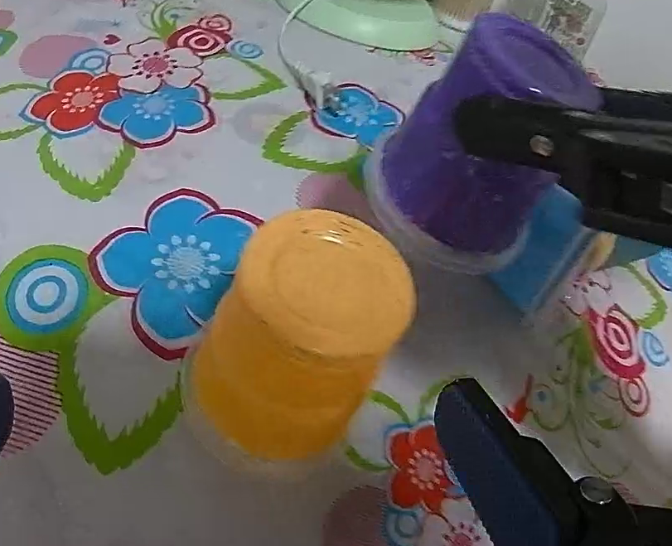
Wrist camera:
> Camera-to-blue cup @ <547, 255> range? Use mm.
226
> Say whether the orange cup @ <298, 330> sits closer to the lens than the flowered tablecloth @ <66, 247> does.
yes
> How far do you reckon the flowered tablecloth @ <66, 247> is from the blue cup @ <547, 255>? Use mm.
226
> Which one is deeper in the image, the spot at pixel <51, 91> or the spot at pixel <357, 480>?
spot at pixel <51, 91>
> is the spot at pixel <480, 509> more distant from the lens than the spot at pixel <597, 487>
yes
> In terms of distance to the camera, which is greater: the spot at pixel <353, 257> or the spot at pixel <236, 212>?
spot at pixel <236, 212>
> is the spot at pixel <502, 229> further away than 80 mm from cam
yes
